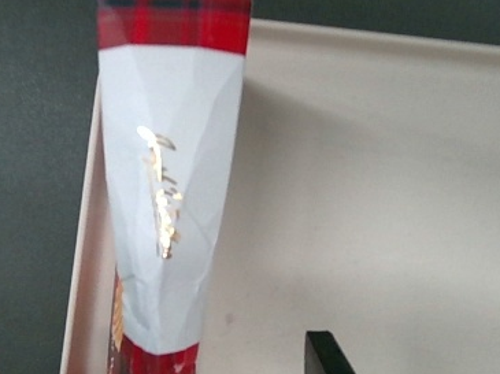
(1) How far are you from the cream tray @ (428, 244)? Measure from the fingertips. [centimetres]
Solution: 13.7 cm
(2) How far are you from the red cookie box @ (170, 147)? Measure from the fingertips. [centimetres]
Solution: 6.8 cm
